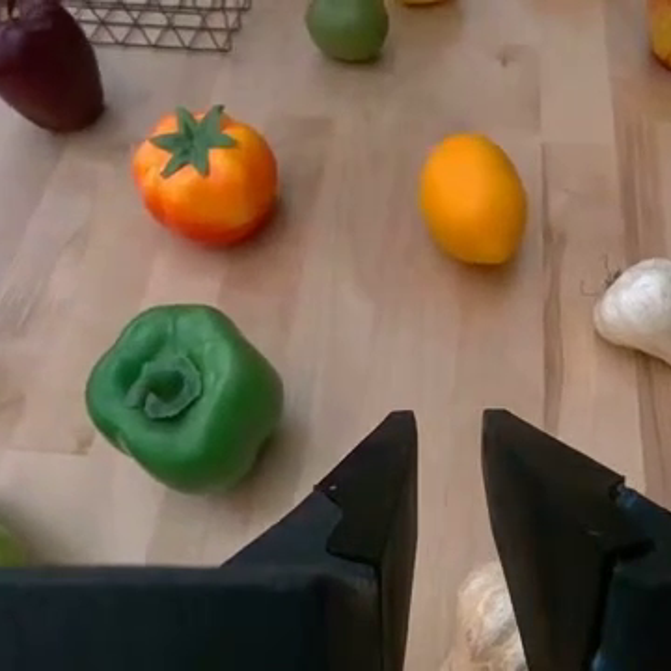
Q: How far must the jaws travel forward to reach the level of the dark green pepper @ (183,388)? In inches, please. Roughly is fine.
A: Roughly 5 inches.
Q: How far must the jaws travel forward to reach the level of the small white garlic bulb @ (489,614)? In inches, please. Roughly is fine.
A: Roughly 4 inches.
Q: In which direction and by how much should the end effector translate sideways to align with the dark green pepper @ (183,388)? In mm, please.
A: It's 94 millimetres left.
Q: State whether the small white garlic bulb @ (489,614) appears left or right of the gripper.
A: My answer: right.
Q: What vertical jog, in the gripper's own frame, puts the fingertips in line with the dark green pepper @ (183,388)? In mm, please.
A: Move the gripper 47 millimetres down.
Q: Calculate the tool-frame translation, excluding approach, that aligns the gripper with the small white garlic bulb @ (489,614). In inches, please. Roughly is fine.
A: Move 1 inch right and 6 inches down.
